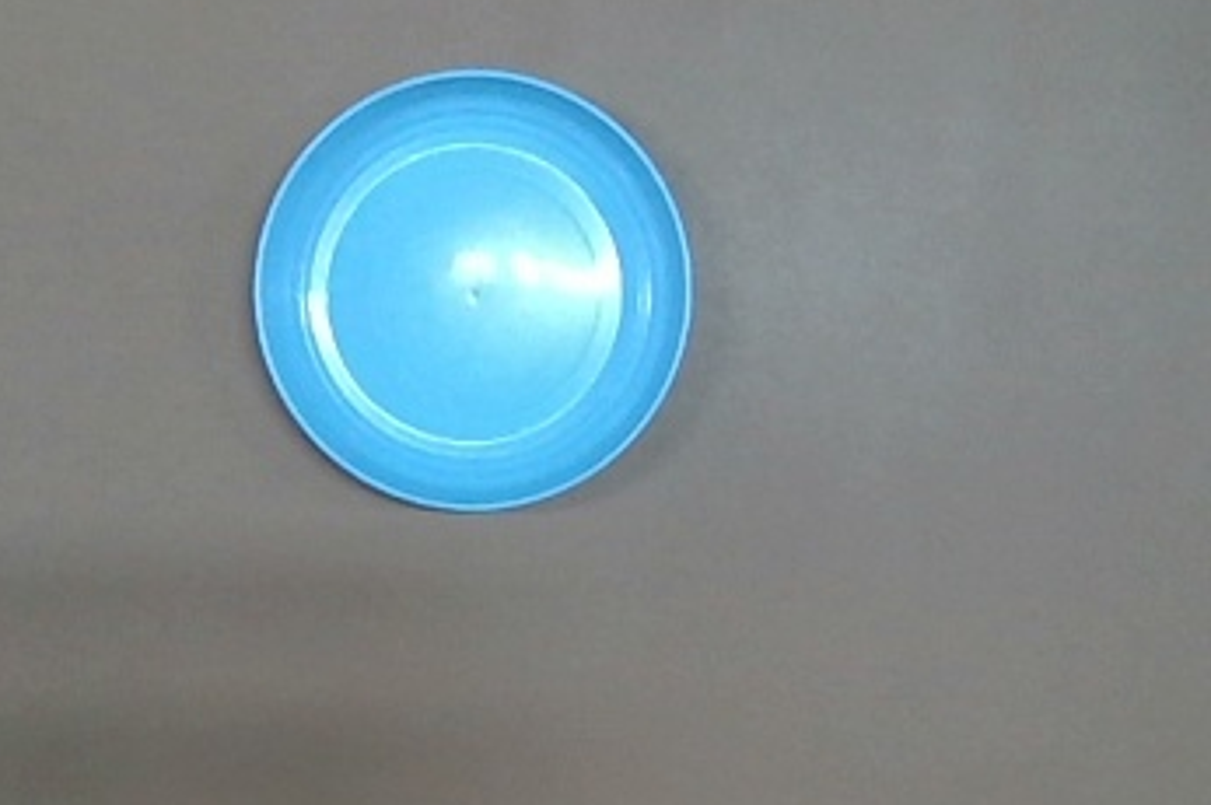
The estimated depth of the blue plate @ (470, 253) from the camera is 63.3cm.
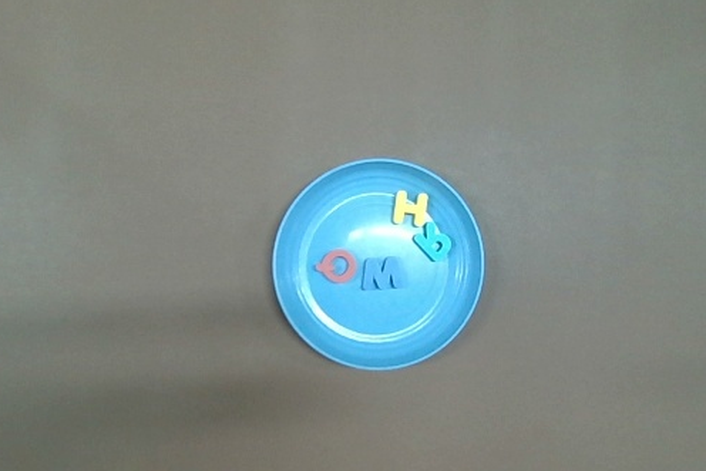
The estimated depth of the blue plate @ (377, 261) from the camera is 53.7cm.
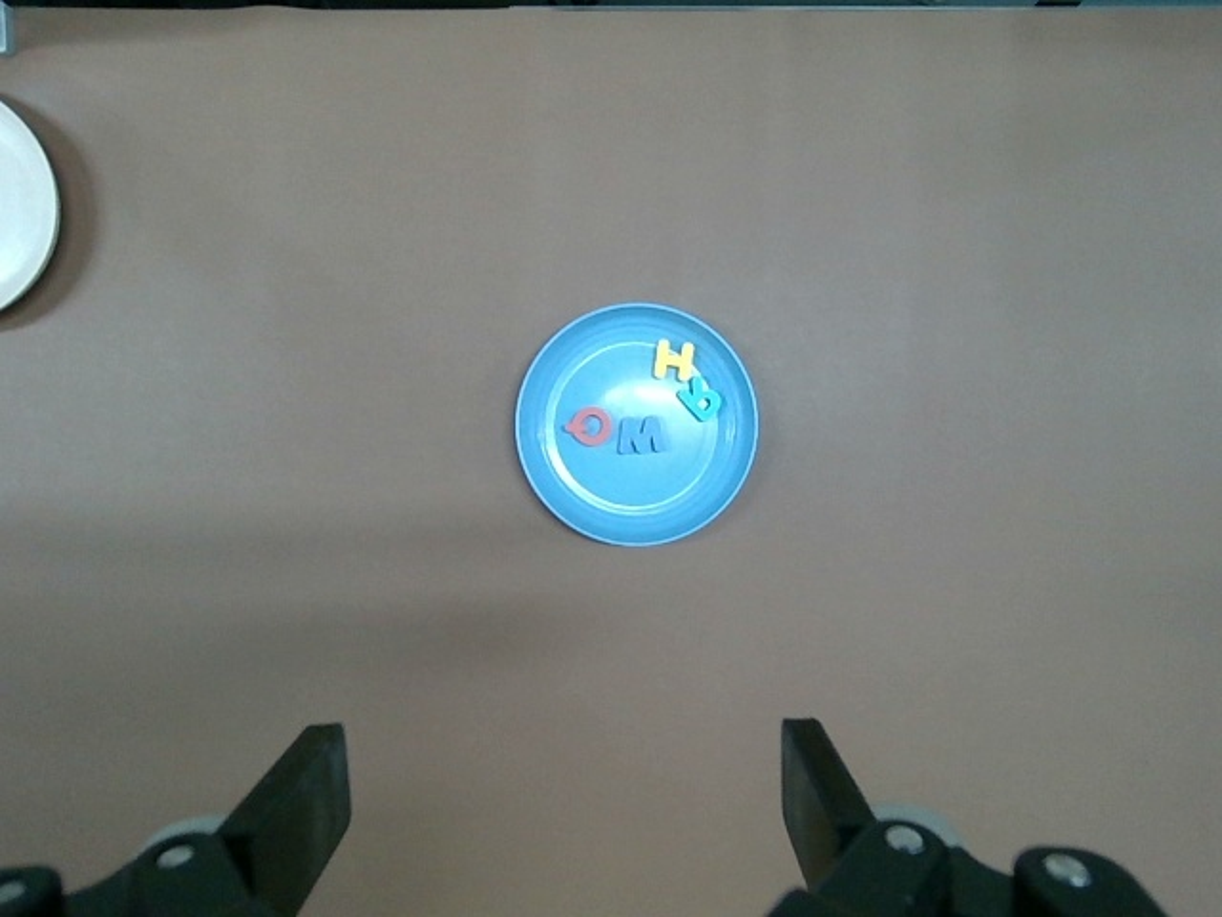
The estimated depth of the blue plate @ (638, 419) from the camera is 62.4cm.
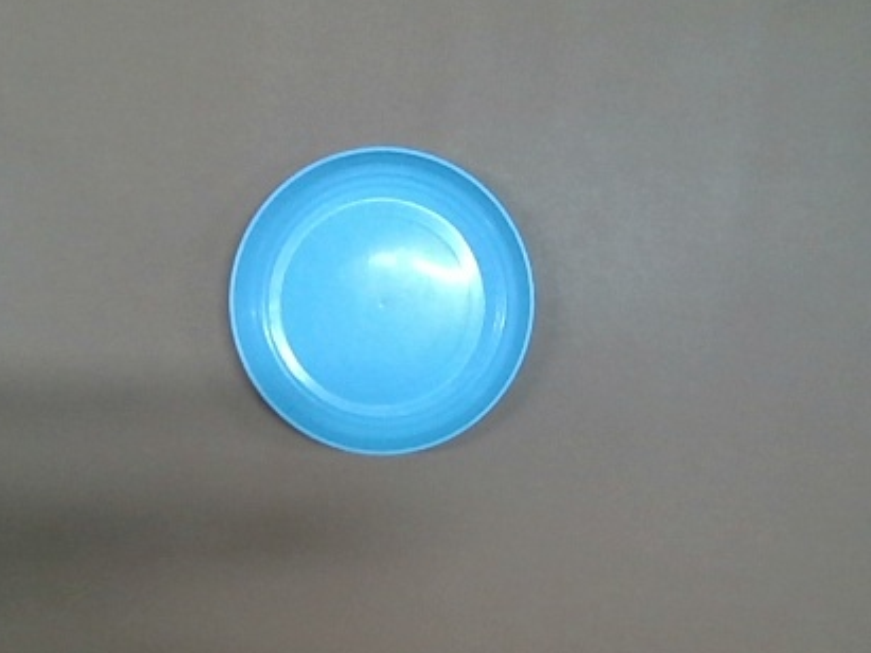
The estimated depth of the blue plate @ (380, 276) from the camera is 55.2cm.
